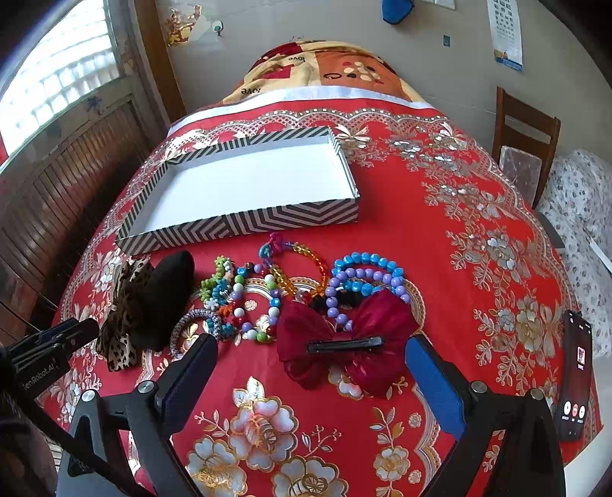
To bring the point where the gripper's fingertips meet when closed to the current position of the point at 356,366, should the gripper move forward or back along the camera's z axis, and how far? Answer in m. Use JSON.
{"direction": "forward", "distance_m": 0.028}

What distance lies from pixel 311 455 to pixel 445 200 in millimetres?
332

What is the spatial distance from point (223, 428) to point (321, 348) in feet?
0.352

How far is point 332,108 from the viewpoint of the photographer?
0.427 m

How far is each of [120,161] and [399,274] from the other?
2.606 feet

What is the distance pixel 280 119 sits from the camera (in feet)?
1.390

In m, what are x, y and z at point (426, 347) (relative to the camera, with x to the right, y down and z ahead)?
(0.054, 0.035, 0.093)

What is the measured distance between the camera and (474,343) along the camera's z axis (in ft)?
0.551

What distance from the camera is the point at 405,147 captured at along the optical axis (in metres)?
0.368

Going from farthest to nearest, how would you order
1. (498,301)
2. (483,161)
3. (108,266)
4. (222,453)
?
(483,161) → (108,266) → (498,301) → (222,453)

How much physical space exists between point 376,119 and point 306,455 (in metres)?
0.557

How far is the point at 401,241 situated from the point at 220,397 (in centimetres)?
23.4

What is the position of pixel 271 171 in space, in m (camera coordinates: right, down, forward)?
(-0.056, -0.155, 0.341)

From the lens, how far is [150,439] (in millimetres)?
42

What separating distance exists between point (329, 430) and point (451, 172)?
401 millimetres

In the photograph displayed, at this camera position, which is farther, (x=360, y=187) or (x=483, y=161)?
(x=483, y=161)

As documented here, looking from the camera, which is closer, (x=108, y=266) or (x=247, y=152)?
(x=108, y=266)

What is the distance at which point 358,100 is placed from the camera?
42.2 cm

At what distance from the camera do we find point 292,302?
7.23 inches

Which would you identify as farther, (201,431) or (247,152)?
(247,152)

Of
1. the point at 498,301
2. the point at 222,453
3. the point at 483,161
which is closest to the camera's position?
the point at 222,453

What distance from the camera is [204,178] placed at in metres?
0.360

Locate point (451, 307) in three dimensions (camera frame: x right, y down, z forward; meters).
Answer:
(0.135, 0.035, 0.192)

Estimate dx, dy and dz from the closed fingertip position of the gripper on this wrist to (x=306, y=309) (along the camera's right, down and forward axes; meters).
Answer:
(-0.002, -0.008, 0.048)

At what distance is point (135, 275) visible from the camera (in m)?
0.224

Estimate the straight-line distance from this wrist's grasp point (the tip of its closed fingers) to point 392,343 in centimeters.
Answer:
6.8

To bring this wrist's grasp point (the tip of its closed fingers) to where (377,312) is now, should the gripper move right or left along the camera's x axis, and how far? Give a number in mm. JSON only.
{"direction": "right", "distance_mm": 51}
